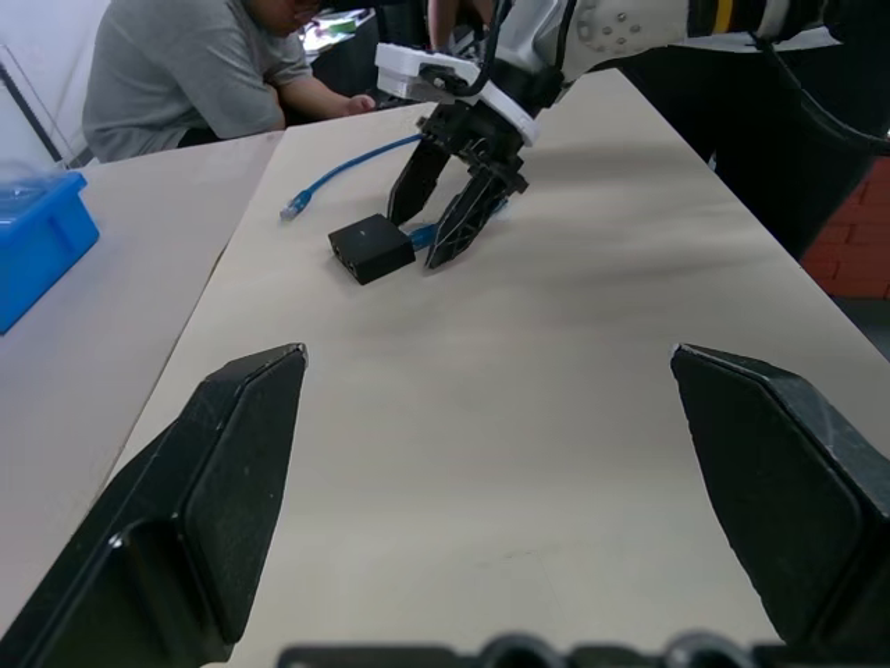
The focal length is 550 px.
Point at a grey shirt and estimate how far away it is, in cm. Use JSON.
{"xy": [181, 66], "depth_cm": 105.6}
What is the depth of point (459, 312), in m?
0.333
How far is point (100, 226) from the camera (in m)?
0.530
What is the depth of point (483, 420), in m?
0.265
